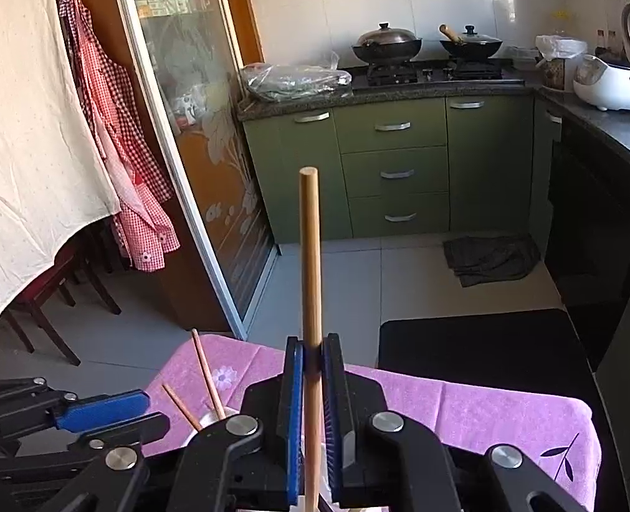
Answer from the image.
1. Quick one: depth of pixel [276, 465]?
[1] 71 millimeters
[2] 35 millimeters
[1] 71 millimeters
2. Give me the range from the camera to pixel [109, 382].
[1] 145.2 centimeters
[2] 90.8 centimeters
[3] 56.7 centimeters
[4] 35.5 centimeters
[1] 145.2 centimeters
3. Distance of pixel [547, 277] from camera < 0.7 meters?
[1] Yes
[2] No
[2] No
